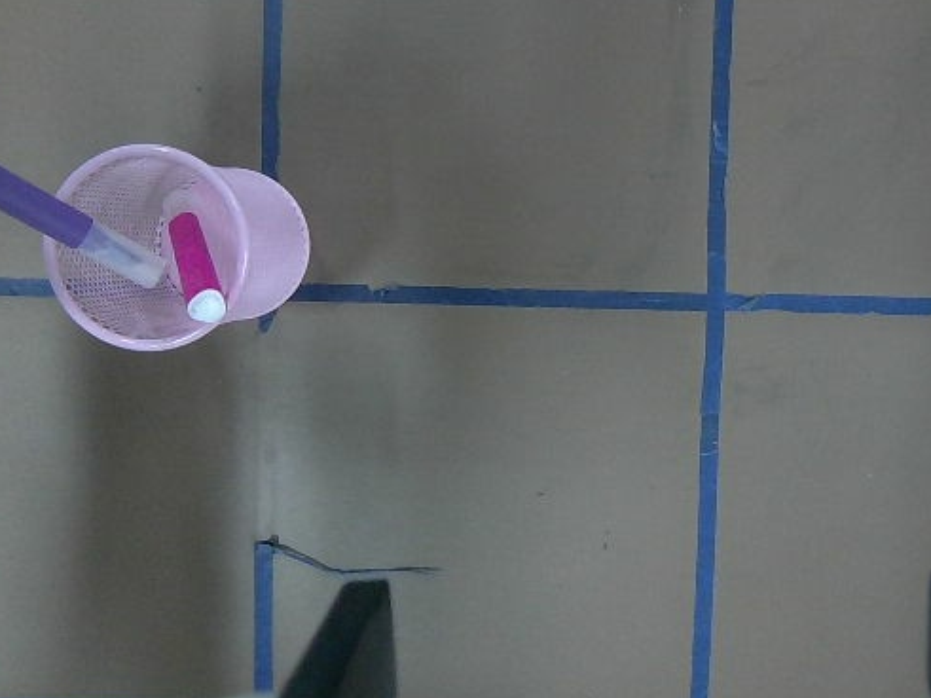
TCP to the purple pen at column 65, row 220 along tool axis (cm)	19.0
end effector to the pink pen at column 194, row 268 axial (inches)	8.9
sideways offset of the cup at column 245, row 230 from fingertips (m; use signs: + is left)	0.163
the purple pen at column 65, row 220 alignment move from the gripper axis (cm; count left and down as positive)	(21.7, -5.9)
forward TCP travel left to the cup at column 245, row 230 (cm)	23.2
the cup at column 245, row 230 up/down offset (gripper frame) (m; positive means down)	-0.053
